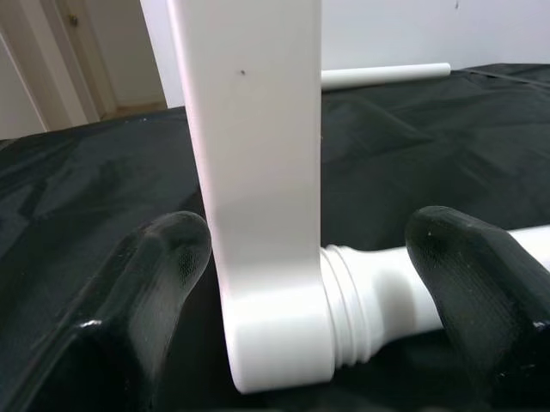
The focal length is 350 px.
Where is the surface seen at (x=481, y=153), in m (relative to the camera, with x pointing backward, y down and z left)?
(-0.305, -0.046, -0.180)

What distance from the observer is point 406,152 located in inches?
12.77

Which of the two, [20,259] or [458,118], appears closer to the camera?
[20,259]

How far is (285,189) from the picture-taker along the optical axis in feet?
0.348

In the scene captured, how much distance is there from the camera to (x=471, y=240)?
7.3cm

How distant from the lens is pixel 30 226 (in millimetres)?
271

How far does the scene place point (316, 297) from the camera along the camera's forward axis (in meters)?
0.116

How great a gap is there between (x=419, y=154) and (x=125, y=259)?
0.302 metres

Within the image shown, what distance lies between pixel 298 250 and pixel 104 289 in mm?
65

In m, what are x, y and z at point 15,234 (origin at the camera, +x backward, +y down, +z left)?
(-0.261, 0.023, 0.198)

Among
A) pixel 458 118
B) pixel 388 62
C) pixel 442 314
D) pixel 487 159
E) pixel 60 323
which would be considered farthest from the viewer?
pixel 388 62

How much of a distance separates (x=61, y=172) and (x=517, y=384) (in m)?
0.423

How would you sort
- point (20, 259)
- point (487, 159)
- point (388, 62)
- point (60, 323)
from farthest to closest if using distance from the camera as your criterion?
point (388, 62) → point (487, 159) → point (20, 259) → point (60, 323)

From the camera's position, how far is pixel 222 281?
0.119 meters

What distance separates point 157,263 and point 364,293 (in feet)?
0.256

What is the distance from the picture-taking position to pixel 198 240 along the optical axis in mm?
94

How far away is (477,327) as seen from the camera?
0.228ft

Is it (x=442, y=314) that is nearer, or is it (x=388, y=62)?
(x=442, y=314)

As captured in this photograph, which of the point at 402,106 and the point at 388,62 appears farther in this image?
the point at 388,62

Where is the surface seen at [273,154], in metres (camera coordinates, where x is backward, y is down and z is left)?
(-0.101, -0.014, 0.001)

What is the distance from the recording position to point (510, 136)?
0.332m

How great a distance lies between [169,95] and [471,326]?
572mm

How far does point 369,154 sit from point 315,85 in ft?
0.819
